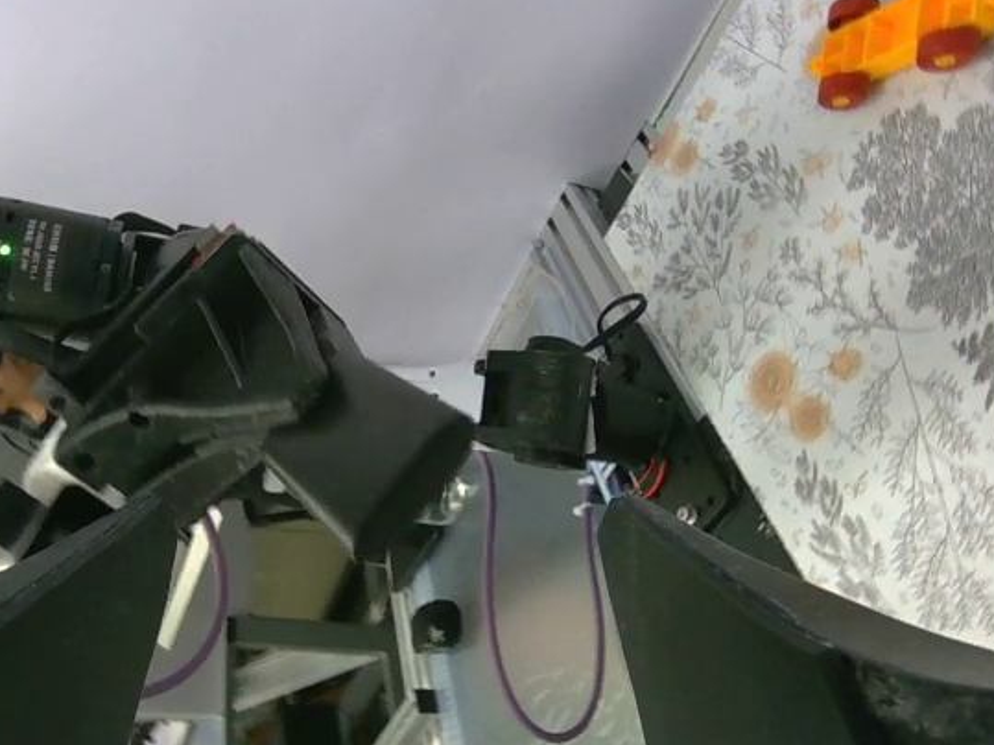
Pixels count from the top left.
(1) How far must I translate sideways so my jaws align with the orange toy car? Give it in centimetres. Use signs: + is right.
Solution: 28.7
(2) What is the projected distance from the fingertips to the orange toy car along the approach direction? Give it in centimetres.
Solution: 33.8
